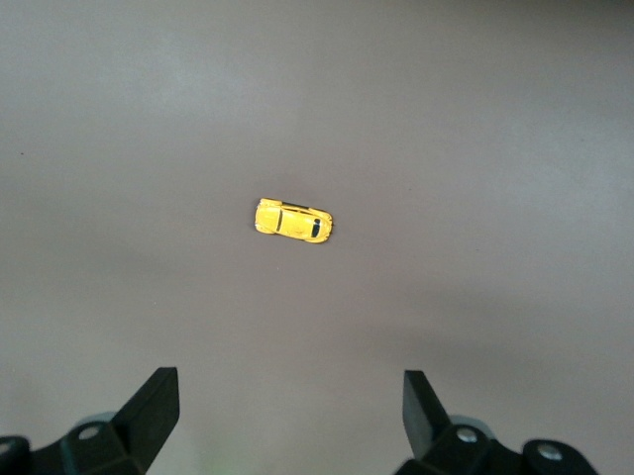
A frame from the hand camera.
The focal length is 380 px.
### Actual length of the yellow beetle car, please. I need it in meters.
Approximately 0.105 metres.

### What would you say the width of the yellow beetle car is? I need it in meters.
Roughly 0.044 metres.

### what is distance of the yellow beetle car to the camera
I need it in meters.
I'd say 0.511 metres.

